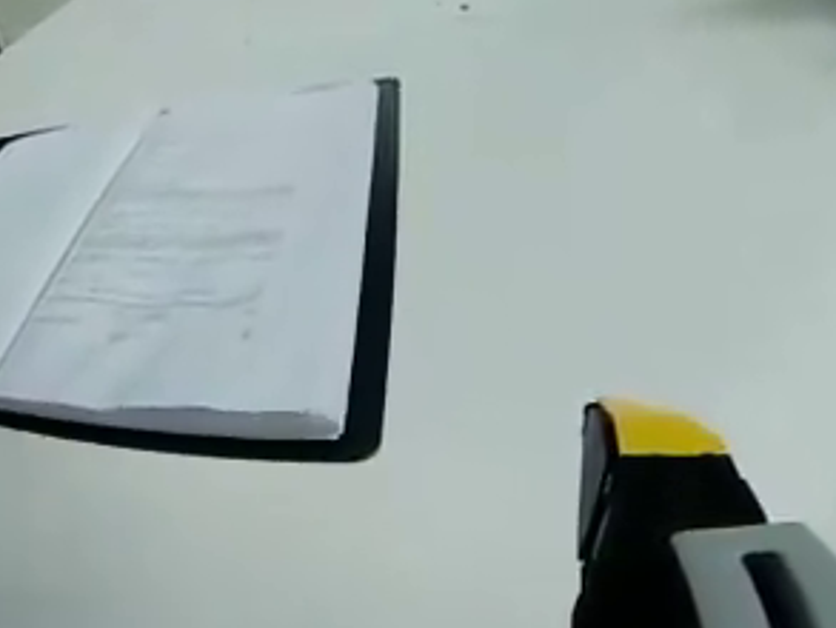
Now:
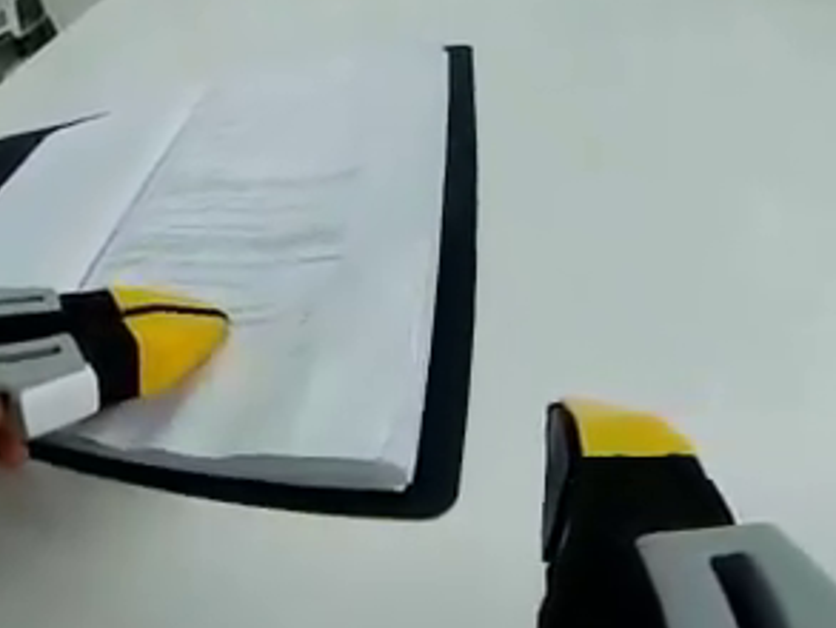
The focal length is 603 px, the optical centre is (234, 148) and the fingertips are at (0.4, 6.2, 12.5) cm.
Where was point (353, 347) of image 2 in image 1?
[288, 326]
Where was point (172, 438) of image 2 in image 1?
[128, 401]
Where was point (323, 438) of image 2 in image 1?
[262, 396]
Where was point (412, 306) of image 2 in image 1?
[338, 295]
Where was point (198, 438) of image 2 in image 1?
[151, 399]
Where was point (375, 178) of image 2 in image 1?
[308, 192]
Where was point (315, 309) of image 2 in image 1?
[256, 296]
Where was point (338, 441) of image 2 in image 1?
[277, 400]
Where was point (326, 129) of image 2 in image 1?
[266, 149]
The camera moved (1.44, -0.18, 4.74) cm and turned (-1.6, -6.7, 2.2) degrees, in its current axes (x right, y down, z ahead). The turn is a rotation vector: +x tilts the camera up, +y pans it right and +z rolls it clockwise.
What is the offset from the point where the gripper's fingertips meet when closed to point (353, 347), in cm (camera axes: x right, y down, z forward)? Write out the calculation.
Match in image 1: (288, 326)
Lens distortion: small
Without the rotation = (288, 326) rotated by (1.6, 6.7, -2.2) degrees = (366, 307)
Disparity in y = 307 - 347 = -40 px
Pixels from centre = 307 - 148 = 159 px
Depth = (focal length * move down - pixels from centre * move ahead) / disparity = (603 * (-0.18) - 159 * 4.74) / (-40) = (-108.54 - 753.66) / (-40) = -862.2 / (-40) = 21.6 cm
Right of the camera ≈ 4.5 cm
Down from the camera ≈ 7.5 cm
Offset = (right, down, depth) - fingertips = (4.5, 7.5, 21.6) - (0.4, 6.2, 12.5) = (4.1, 1.3, 9.1) cm
Between the fingers? no
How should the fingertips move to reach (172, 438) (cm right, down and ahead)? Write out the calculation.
Match in image 1: (128, 401)
Lens distortion: significant, but it mostly cancels in the depth
Without the rotation = (128, 401) rotated by (1.6, 6.7, -2.2) degrees = (209, 381)
Disparity in y = 381 - 438 = -57 px
Pixels from centre = 381 - 148 = 233 px
Depth = (focal length * move down - pixels from centre * move ahead) / disparity = (603 * (-0.18) - 233 * 4.74) / (-57) = (-108.54 - 1104.42) / (-57) = -1212.96 / (-57) = 21.3 cm
Right of the camera ≈ -2.4 cm
Down from the camera ≈ 11.2 cm
Offset = (right, down, depth) - fingertips = (-2.4, 11.2, 21.3) - (0.4, 6.2, 12.5) = (-2.8, 5.0, 8.8) cm
Between the fingers? no
